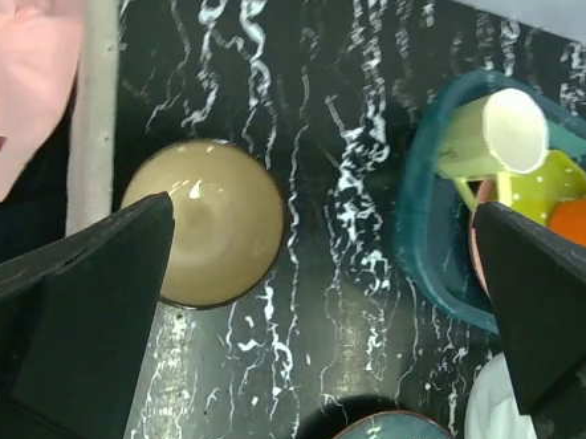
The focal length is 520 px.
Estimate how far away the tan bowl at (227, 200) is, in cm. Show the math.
Physical size ≈ 12.7 cm
Opposite edges: (177, 145), (241, 294)
Size in pixels = sqrt((241 - 177)^2 + (294 - 145)^2) = 162 px
Distance = focal length * physical size / size in pixels = 520 * 12.7 / 162 = 40.8 cm
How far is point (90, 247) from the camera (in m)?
0.101
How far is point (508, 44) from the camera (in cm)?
67.0
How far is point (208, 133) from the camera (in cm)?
46.8
